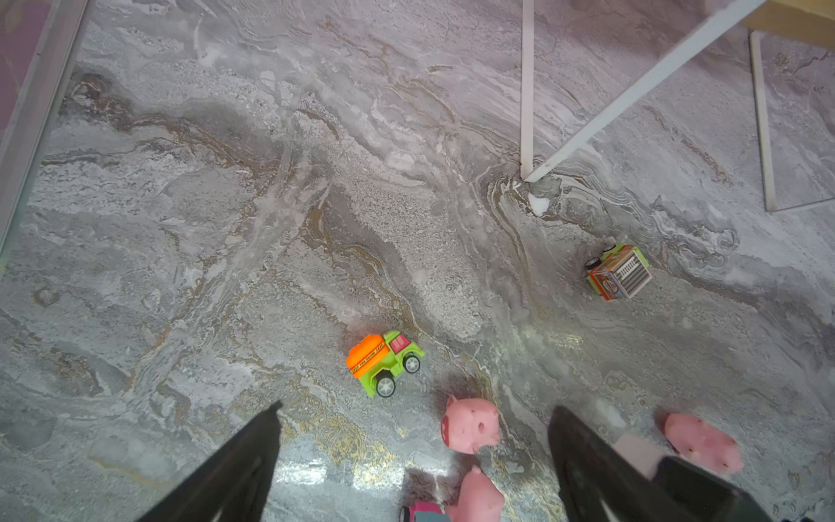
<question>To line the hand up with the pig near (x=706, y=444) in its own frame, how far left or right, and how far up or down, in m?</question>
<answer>right by 0.231 m / down by 0.141 m</answer>
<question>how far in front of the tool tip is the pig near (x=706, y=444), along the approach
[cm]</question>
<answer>8.1 cm</answer>
